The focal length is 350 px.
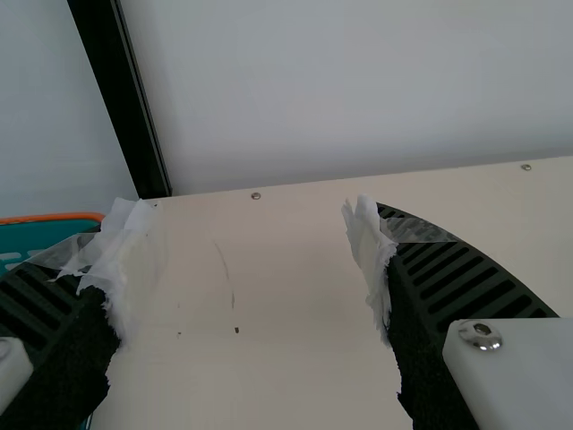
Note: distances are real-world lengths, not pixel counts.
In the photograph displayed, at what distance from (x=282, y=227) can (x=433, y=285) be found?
370 mm

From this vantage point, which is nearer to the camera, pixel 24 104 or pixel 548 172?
pixel 24 104

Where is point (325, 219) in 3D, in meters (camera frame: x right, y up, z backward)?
(0.052, -0.013, -0.466)

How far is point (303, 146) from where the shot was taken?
1.742 ft

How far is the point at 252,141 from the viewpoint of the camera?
0.514 meters

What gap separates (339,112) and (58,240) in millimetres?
402

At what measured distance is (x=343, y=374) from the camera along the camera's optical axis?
0.327m

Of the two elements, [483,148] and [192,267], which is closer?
[192,267]

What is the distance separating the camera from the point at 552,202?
0.494 m

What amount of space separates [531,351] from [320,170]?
0.507 metres

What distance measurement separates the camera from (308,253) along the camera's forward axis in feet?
1.390

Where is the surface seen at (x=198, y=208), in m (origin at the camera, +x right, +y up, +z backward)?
(-0.120, 0.001, -0.477)

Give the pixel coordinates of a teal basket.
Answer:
[45,246]

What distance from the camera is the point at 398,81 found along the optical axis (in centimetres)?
48.6

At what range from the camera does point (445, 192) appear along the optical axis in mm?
508

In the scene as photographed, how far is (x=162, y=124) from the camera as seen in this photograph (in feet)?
1.570

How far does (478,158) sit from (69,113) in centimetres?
62.5

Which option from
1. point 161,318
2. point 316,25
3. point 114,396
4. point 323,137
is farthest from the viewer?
point 323,137
